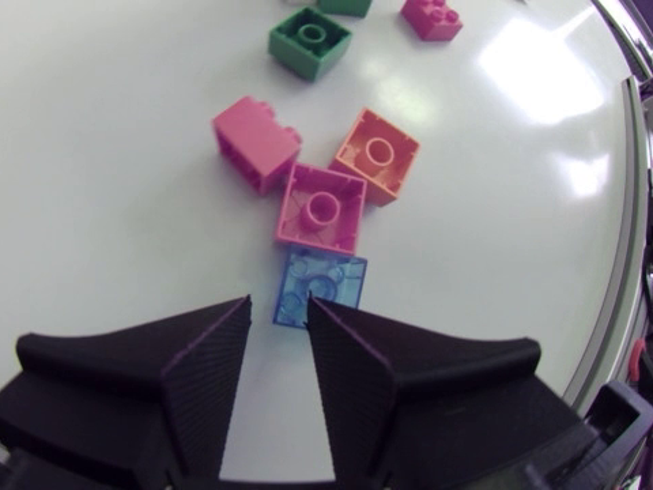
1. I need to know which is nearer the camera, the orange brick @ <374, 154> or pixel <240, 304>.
pixel <240, 304>
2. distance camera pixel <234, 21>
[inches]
5.6
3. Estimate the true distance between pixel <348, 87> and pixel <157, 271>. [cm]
13.5
